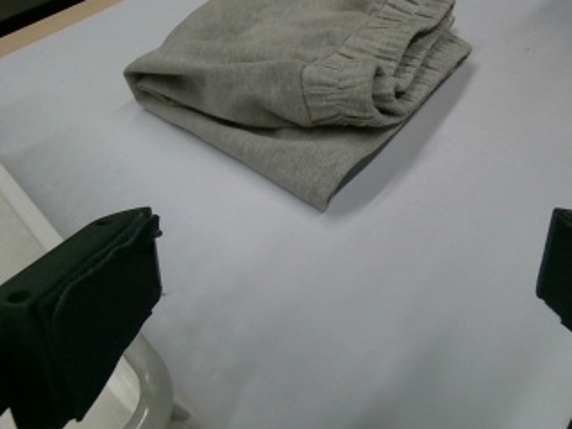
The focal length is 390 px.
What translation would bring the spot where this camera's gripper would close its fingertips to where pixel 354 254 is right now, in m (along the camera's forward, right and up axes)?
(0.084, 0.016, -0.013)

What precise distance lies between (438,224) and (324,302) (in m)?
0.074

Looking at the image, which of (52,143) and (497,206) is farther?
(52,143)

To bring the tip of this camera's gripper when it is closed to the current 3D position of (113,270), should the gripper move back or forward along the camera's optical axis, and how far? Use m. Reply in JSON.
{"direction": "back", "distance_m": 0.035}

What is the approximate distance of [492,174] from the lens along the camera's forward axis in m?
0.213

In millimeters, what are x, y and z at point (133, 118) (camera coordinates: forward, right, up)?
(295, -111, 70)

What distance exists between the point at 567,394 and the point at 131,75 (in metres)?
0.310

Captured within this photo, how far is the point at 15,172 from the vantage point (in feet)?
0.910

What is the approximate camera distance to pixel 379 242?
198 millimetres

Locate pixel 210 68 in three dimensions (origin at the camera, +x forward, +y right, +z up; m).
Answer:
(0.238, -0.045, 0.088)

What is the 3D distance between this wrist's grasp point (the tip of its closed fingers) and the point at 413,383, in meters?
0.083

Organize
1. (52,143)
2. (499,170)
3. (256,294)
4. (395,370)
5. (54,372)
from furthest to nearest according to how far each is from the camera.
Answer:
(52,143) → (499,170) → (256,294) → (395,370) → (54,372)

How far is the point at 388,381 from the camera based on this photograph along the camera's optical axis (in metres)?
0.158

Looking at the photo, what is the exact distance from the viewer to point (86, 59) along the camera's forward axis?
14.11 inches

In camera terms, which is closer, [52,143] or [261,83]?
[261,83]

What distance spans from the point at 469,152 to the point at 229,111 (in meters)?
0.148

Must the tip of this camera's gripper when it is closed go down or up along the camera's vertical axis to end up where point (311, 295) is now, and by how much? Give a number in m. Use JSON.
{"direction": "down", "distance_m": 0.032}

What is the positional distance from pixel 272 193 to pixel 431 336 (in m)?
0.116

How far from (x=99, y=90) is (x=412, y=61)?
24.5 cm

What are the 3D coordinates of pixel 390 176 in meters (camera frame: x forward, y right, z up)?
(0.224, 0.062, 0.023)

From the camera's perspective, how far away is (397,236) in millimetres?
198

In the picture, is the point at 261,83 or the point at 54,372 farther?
the point at 261,83

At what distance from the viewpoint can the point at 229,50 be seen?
24.7 centimetres

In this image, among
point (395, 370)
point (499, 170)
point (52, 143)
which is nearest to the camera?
point (395, 370)

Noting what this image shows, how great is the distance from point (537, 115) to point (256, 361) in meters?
0.227

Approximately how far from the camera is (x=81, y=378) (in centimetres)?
6.9

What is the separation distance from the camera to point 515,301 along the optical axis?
0.169 meters
